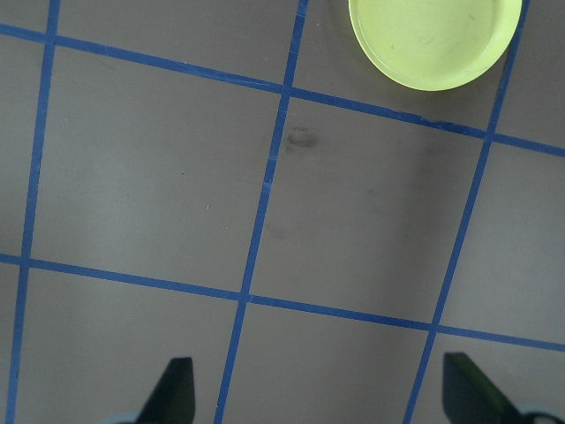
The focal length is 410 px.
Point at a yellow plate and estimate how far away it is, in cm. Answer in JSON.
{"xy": [433, 39], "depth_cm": 43.6}
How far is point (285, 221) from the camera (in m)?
0.465
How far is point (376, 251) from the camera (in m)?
0.481
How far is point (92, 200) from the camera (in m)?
0.442
